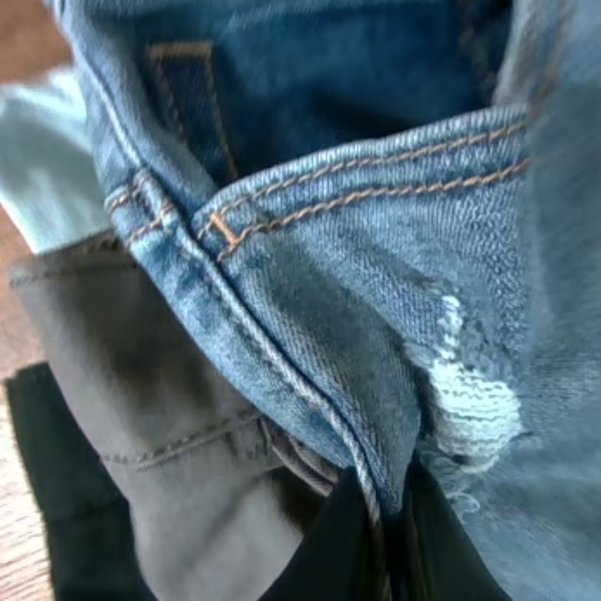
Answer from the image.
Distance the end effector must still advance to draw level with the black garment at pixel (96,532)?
The forward distance from the fingertips along the tool axis to the black garment at pixel (96,532) is 2.3 centimetres.
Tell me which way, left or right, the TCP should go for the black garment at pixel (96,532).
Relative to my fingers, the black garment at pixel (96,532) is on my left.
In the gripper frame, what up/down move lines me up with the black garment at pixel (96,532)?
The TCP, moving up or down in gripper coordinates to center on the black garment at pixel (96,532), needs to go 3.6 centimetres down.
